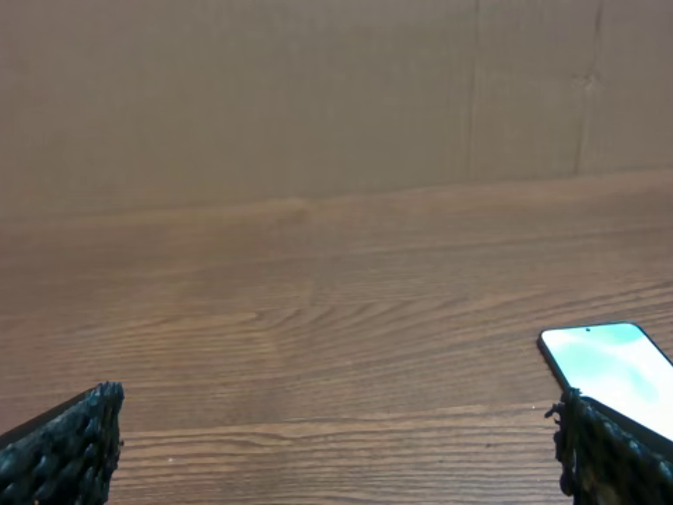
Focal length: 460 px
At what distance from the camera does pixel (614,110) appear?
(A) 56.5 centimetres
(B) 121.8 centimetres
(A) 56.5 centimetres
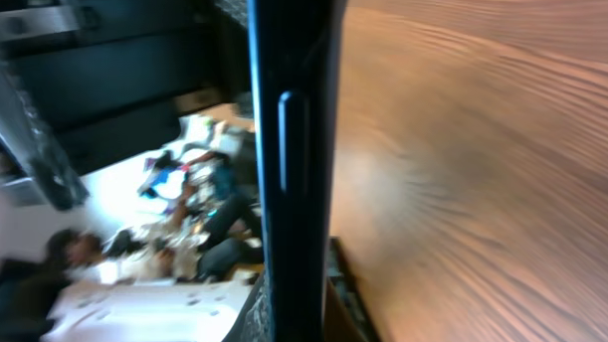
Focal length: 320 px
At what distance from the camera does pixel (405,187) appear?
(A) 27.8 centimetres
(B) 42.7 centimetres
(B) 42.7 centimetres
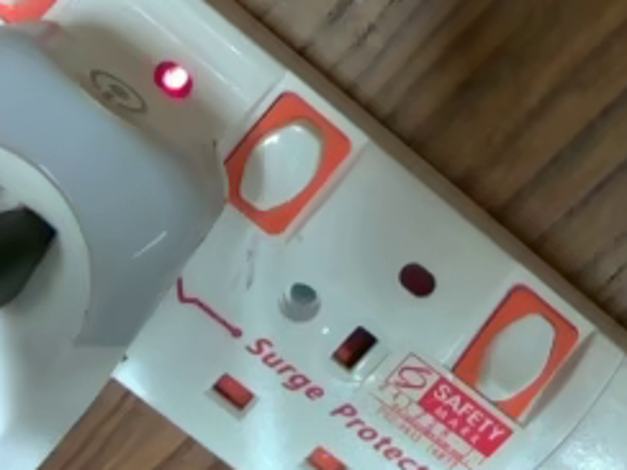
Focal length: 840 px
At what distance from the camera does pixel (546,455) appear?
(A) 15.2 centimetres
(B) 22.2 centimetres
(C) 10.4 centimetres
(A) 15.2 centimetres
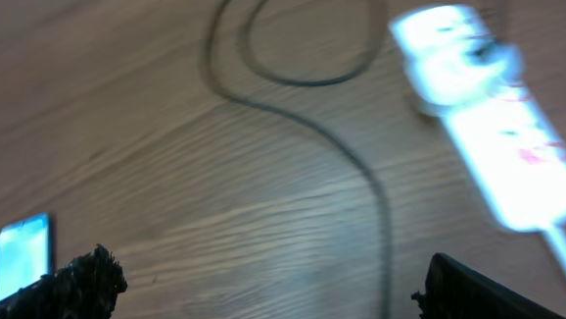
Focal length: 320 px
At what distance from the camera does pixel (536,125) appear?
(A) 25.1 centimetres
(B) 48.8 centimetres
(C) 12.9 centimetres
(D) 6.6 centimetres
(A) 25.1 centimetres
